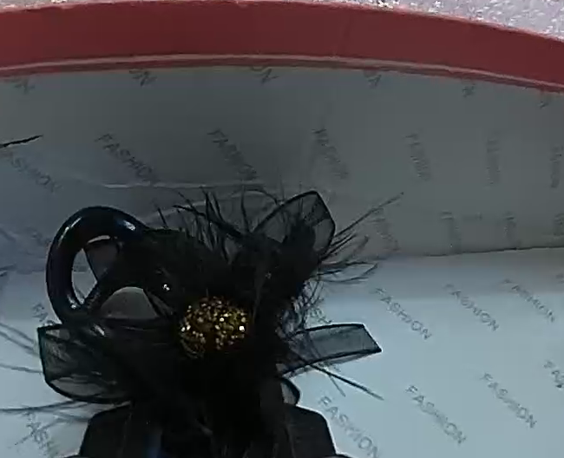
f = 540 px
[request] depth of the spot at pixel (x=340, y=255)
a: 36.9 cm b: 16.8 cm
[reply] b
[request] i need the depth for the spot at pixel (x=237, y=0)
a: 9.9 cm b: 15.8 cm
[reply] a
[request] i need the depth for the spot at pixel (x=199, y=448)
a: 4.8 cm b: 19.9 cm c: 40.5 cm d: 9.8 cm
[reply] d
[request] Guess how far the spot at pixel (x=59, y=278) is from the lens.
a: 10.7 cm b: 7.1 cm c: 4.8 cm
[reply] a
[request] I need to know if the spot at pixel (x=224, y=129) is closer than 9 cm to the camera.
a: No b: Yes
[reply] a
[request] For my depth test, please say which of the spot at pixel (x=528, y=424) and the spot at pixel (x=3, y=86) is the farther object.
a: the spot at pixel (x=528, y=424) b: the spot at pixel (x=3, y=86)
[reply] a
